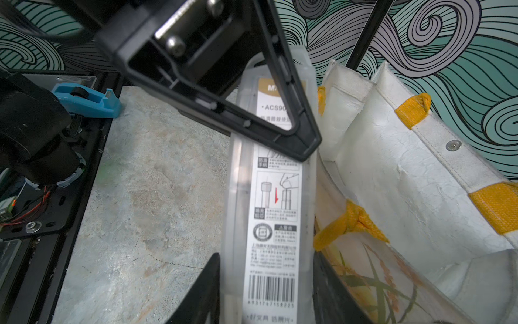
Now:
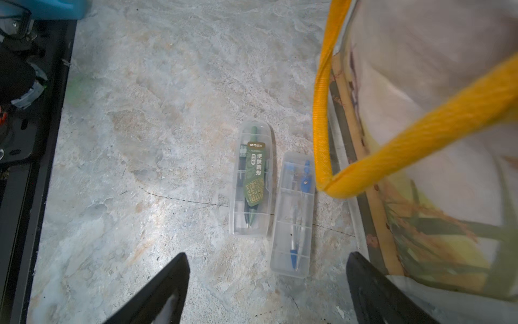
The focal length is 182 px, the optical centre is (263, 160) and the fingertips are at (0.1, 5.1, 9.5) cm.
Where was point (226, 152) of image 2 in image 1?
[220, 225]
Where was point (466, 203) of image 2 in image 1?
[359, 265]
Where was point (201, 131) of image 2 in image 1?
[202, 208]
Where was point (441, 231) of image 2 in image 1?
[356, 284]
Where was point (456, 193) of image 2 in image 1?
[354, 260]
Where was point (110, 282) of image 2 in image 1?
out of view
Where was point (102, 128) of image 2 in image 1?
[123, 204]
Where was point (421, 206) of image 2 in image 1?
[346, 268]
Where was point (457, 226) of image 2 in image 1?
[362, 280]
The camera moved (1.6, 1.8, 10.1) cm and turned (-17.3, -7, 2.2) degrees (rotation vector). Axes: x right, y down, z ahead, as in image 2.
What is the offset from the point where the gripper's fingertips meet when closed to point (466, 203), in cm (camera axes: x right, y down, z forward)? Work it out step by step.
Match in image 1: (359, 265)
Lens distortion: small
Without the rotation = (359, 265) rotated by (17.3, 7, -2.2) degrees = (379, 202)
Disparity in x = 379 - 466 = -87 px
Pixels from centre = 379 - 263 = 116 px
Depth = (focal length * move right - pixels from centre * move ahead) / disparity = (182 * 1.6 - 116 * 10.1) / (-87) = (291.2 - 1171.6) / (-87) = -880.4 / (-87) = 10.1 cm
Right of the camera = (x - centre x) * depth / focal length = (466 - 263) * 10.1 / 182 = 11.3 cm
Down from the camera = (y - centre y) * depth / focal length = (203 - 160) * 10.1 / 182 = 2.4 cm
Offset = (right, down, depth) - fingertips = (11.3, 2.4, 10.1) - (0.1, 5.1, 9.5) = (11.2, -2.7, 0.6) cm
Between the fingers? no
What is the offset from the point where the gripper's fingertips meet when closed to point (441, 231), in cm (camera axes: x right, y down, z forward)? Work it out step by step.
Match in image 1: (356, 284)
Lens distortion: small
Without the rotation = (356, 284) rotated by (17.3, 7, -2.2) degrees = (374, 217)
Disparity in x = 374 - 441 = -67 px
Pixels from centre = 374 - 263 = 111 px
Depth = (focal length * move right - pixels from centre * move ahead) / disparity = (182 * 1.6 - 111 * 10.1) / (-67) = (291.2 - 1121.1) / (-67) = -829.9 / (-67) = 12.4 cm
Right of the camera ~ 12.1 cm
Down from the camera ~ 4.6 cm
Offset = (right, down, depth) - fingertips = (12.1, 4.6, 12.4) - (0.1, 5.1, 9.5) = (12.0, -0.5, 2.9) cm
Between the fingers? no
